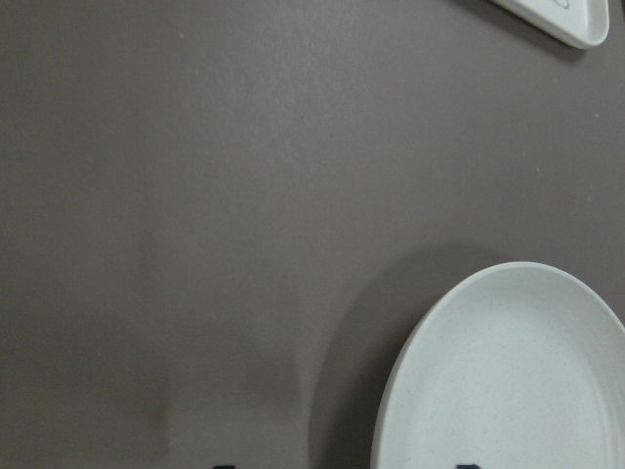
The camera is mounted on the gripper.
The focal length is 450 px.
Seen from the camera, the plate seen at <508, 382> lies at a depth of 242 millimetres.
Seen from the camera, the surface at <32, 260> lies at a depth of 157 millimetres.
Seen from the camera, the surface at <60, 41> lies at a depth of 175 millimetres.
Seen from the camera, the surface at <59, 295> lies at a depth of 159 millimetres.
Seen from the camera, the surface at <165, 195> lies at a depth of 181 millimetres.
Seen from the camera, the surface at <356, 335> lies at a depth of 210 millimetres.
